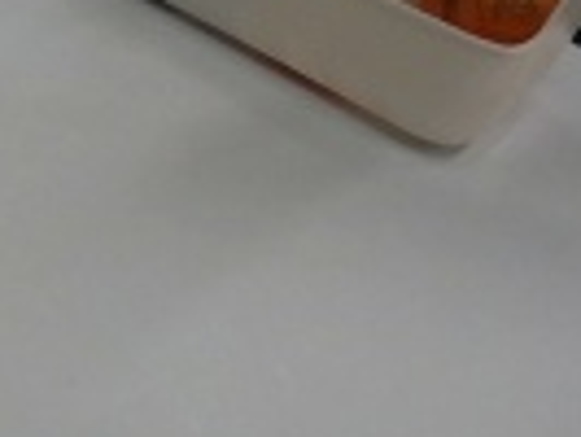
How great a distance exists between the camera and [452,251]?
34.8 centimetres

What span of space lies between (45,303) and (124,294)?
0.02 meters

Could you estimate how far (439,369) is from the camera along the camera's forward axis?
0.29 meters

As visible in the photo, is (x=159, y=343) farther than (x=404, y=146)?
No

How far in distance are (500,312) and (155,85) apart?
0.505 ft

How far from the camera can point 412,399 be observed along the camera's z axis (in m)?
0.27

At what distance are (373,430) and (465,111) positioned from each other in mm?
168

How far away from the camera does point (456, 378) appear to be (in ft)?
0.95

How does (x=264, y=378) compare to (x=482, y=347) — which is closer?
(x=264, y=378)

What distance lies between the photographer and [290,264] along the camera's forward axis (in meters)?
0.31

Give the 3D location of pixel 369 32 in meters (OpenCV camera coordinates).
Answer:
(0.029, -0.072, 0.382)

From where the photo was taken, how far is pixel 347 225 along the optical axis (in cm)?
33.6

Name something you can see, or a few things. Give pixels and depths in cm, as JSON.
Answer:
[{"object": "bin", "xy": [316, 2], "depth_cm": 38.7}]

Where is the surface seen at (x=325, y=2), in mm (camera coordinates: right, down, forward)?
(12, -85, 385)

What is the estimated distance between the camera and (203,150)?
345 millimetres

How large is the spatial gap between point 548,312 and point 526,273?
0.02 metres

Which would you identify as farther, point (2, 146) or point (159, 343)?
point (2, 146)

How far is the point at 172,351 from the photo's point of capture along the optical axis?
10.00 inches
